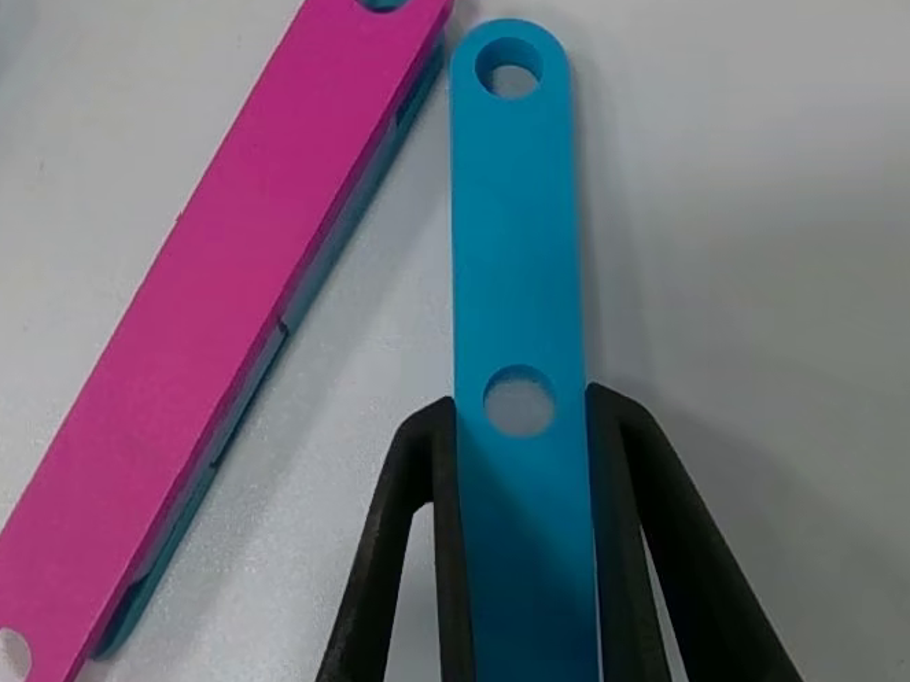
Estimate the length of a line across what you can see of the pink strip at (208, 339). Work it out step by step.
True size ≈ 2.1 cm
Edge pixels: (135, 297), (252, 364)
Apparent size = √((252 - 135)² + (364 - 297)²) = 135 px
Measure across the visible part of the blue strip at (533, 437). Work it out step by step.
True size ≈ 1.8 cm
Edge pixels: (458, 441), (585, 435)
Apparent size = √((585 - 458)² + (441 - 435)²) = 127 px
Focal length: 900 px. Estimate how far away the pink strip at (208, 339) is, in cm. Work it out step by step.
Distance = focal length × true size / apparent size = 900 × 2.1 / 135 = 14.0 cm
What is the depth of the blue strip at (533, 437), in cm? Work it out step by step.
Distance = focal length × true size / apparent size = 900 × 1.8 / 127 = 12.8 cm
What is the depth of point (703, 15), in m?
0.14
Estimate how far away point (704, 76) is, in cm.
13.8
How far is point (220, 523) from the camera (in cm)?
13.8
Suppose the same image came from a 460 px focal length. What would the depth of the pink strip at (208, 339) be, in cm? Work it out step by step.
Distance = focal length × true size / apparent size = 460 × 2.1 / 135 = 7.2 cm
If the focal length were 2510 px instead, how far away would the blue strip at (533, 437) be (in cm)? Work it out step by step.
Distance = focal length × true size / apparent size = 2510 × 1.8 / 127 = 35.6 cm
